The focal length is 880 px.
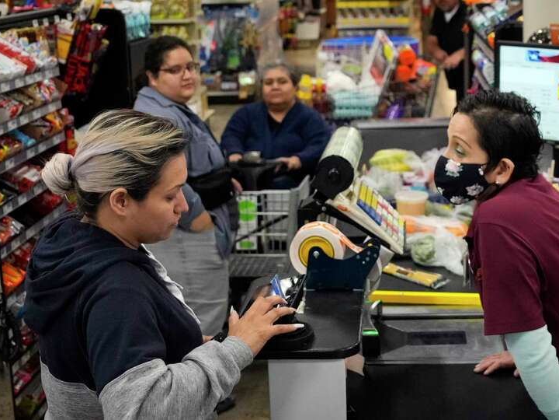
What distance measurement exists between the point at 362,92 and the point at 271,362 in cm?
448

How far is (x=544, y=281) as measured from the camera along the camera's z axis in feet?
7.04

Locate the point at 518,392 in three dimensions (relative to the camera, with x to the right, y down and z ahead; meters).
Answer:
(0.68, 0.52, 2.50)

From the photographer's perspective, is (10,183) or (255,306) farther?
(10,183)

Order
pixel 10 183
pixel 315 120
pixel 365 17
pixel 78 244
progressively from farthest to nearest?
pixel 365 17 → pixel 315 120 → pixel 10 183 → pixel 78 244

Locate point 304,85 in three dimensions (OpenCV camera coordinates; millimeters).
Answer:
(186, -911, 6474)

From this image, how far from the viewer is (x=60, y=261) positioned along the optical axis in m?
1.84

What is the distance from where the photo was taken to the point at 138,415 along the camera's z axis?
5.46 feet

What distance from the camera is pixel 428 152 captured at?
5096mm

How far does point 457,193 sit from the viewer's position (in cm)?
235

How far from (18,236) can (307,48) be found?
483 inches

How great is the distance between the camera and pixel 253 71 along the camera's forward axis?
424 inches

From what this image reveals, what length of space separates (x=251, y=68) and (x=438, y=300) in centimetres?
792

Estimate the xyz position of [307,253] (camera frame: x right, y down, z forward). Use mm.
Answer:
(81, 126, 2571)

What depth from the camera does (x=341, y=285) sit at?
2.58 meters

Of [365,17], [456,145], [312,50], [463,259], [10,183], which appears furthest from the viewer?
[312,50]

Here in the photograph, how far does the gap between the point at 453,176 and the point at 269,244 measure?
283 centimetres

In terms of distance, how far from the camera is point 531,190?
2.21m

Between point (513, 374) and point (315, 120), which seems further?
point (315, 120)

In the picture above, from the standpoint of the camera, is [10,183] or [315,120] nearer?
[10,183]

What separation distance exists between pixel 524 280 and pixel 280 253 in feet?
9.64

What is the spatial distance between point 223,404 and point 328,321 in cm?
231

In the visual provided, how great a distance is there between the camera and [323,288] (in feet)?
8.47
